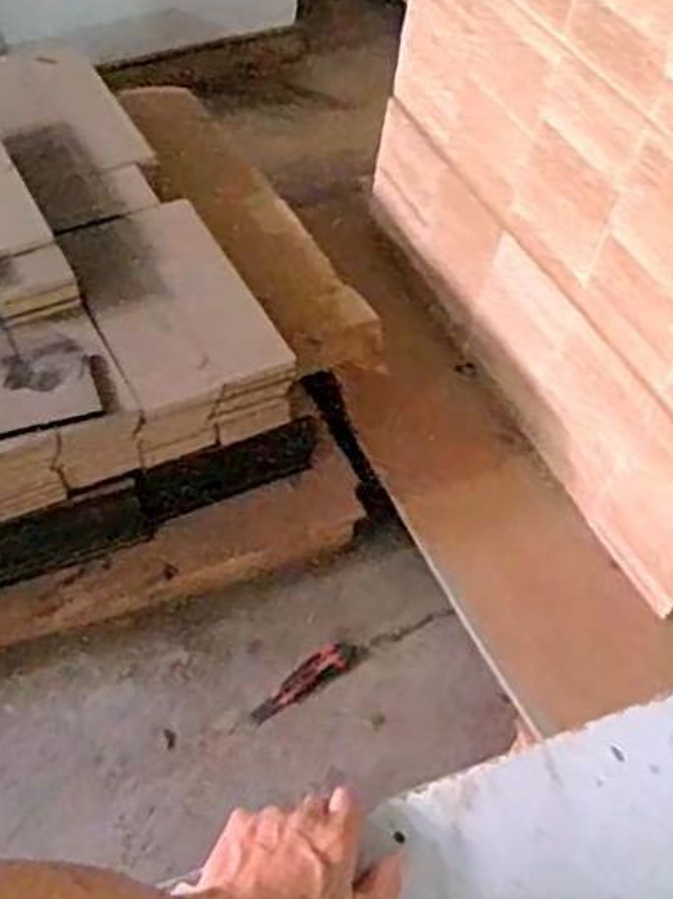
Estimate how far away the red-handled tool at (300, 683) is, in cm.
157.1
